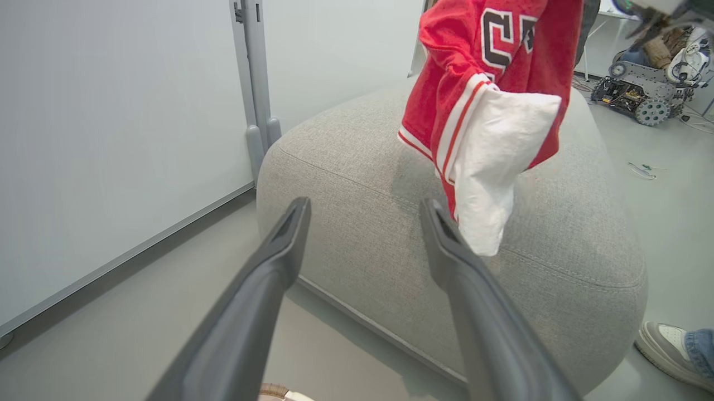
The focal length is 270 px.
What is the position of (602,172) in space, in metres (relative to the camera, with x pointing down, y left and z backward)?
(-0.028, -0.365, -0.391)

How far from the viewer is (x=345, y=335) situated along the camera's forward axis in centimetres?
51.6

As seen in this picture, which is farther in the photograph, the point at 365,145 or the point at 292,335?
the point at 292,335

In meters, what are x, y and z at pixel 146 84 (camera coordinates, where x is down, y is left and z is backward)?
(-0.188, 0.369, -0.454)

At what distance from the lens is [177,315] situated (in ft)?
1.671

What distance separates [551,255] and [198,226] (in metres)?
0.752

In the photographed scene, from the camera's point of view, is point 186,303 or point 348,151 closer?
point 348,151

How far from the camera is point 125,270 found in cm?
57.4

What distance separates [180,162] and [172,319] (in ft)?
1.032

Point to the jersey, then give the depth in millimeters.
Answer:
(491, 50), 205 millimeters

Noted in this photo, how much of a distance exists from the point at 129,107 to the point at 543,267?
2.131ft

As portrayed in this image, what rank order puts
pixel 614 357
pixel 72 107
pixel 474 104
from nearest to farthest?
pixel 474 104
pixel 614 357
pixel 72 107

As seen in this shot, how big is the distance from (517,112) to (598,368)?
30.3 cm

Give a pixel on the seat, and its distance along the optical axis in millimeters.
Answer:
[362, 223], 351 millimeters

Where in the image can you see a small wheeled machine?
(642, 91)

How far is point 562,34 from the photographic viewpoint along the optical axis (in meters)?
0.198

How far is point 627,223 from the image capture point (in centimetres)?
31.6

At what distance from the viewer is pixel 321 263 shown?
1.373 feet

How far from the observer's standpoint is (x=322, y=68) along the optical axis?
829mm

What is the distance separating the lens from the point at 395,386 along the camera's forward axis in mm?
454
